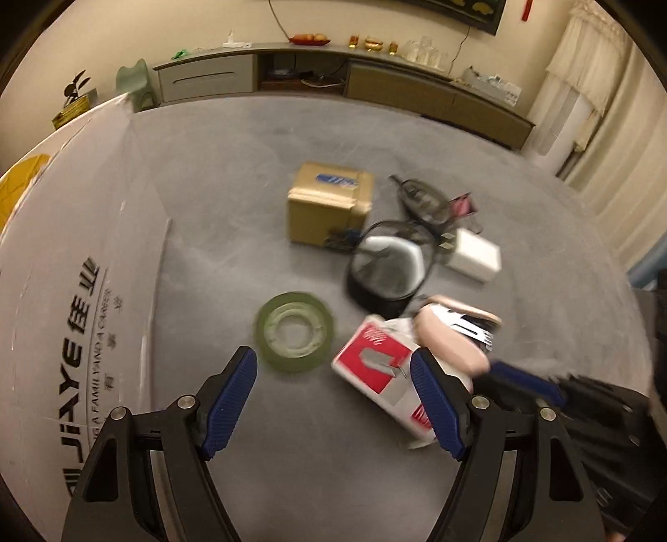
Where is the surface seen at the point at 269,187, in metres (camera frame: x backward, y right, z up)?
(-0.221, -0.059, 0.088)

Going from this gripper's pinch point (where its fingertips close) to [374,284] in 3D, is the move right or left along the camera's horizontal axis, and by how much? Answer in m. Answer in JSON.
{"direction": "right", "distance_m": 0.026}

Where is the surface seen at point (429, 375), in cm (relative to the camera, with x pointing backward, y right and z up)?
(-8.9, 3.7, -3.6)

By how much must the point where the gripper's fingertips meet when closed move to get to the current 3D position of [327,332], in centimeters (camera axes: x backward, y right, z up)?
(-1.8, -0.3, 0.6)

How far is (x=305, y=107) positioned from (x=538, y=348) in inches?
17.23

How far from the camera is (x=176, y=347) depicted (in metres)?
0.138

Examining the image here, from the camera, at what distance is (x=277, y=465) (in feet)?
0.367

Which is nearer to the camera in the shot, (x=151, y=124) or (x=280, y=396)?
(x=280, y=396)

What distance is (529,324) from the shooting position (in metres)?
0.177

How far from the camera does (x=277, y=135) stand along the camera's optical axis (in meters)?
0.277

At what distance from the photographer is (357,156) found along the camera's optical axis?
266mm

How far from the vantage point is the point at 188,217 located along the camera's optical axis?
19.3 centimetres

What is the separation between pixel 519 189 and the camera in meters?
0.304

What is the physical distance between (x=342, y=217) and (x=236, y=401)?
12.2 centimetres

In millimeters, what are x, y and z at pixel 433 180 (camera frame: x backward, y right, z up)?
(-263, 116, 118)

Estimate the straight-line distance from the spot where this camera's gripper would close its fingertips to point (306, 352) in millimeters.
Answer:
19

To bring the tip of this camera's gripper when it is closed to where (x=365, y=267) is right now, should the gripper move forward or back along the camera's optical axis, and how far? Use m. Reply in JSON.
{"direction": "forward", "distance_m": 0.032}

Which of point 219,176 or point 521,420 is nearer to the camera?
point 521,420

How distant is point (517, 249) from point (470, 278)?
0.097 meters

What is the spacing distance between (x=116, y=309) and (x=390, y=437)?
16.6cm

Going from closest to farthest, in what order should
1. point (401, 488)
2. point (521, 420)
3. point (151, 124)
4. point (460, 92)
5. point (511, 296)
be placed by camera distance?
1. point (521, 420)
2. point (401, 488)
3. point (511, 296)
4. point (151, 124)
5. point (460, 92)

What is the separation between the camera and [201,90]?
0.998m

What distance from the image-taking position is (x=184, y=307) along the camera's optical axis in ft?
0.500

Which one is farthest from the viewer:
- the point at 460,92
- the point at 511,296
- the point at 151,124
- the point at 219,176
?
the point at 460,92

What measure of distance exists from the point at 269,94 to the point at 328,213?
1387mm

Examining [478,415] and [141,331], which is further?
[141,331]

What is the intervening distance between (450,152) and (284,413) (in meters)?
0.382
